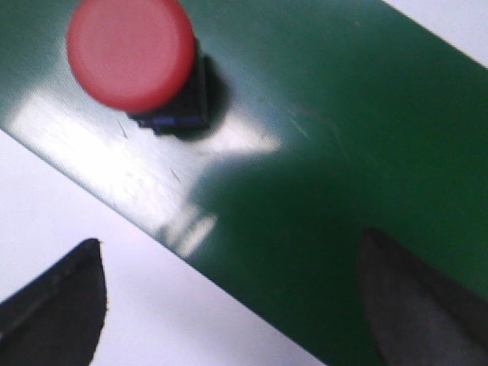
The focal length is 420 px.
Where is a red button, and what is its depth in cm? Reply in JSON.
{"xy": [130, 33], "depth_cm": 10.7}
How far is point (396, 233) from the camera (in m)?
0.19
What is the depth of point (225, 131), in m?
0.20
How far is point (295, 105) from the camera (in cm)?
19.5
